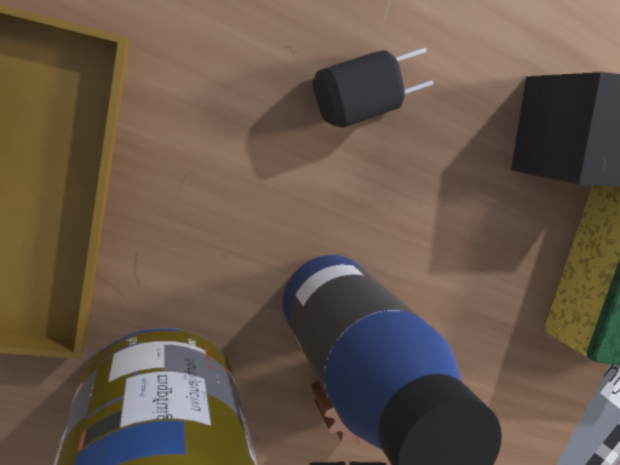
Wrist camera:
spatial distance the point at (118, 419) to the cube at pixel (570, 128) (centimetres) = 19.7
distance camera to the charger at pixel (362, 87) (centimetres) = 18.6
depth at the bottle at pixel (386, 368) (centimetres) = 14.6
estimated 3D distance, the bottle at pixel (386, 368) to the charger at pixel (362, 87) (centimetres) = 10.0
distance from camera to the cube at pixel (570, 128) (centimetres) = 20.6
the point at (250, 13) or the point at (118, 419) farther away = point at (250, 13)
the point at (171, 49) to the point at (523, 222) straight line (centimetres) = 17.9
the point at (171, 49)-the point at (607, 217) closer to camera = point at (171, 49)
